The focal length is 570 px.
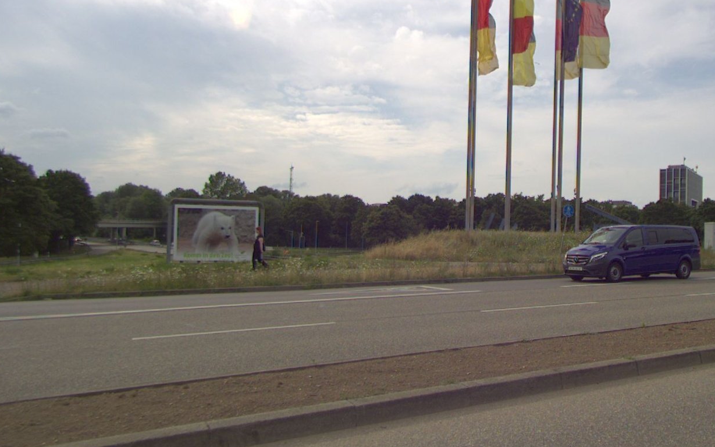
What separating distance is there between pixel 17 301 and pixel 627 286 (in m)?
14.8

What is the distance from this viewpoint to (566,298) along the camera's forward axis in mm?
11551

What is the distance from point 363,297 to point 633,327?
6.83 metres

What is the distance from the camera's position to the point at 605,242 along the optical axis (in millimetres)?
18301

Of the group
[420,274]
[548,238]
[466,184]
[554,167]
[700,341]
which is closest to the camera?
[700,341]

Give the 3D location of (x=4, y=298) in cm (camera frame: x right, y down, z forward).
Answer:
(-880, 181, 1568)

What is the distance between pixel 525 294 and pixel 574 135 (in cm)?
2996

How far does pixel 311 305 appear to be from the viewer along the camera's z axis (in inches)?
456

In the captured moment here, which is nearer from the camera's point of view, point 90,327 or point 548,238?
point 90,327

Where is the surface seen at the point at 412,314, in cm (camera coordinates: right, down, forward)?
(98, 152, 991)

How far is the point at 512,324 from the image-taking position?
8551 mm

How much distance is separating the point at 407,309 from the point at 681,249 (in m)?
13.5

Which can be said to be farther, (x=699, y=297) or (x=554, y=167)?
(x=554, y=167)

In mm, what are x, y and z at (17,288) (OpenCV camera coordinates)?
(-9003, 1682, 16628)

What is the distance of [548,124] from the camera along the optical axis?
42.8 metres

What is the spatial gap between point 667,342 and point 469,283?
10.1 meters

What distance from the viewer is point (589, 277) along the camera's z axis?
1783 centimetres

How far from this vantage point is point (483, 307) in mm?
10678

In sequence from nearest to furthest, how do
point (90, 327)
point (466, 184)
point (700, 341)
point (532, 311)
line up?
1. point (700, 341)
2. point (90, 327)
3. point (532, 311)
4. point (466, 184)

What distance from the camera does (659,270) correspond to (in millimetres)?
20752

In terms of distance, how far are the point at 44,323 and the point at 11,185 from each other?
2464 inches

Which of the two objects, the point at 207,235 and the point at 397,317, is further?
the point at 207,235

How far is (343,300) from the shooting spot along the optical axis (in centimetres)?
1219
